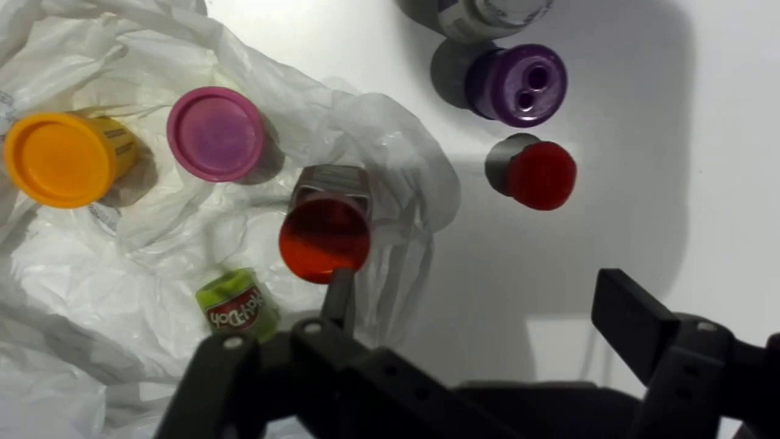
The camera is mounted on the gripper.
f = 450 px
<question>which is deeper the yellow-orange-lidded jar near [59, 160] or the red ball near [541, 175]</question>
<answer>the red ball</answer>
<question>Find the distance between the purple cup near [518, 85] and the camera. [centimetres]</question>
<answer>24.8 cm</answer>
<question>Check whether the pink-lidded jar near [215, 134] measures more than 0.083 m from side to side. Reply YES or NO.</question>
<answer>NO</answer>
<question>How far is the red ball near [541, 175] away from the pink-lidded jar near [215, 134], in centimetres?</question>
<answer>19.8 cm</answer>
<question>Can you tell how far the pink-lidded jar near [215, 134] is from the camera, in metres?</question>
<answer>0.245 m</answer>
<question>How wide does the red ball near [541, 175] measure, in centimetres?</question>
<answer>4.3 cm</answer>
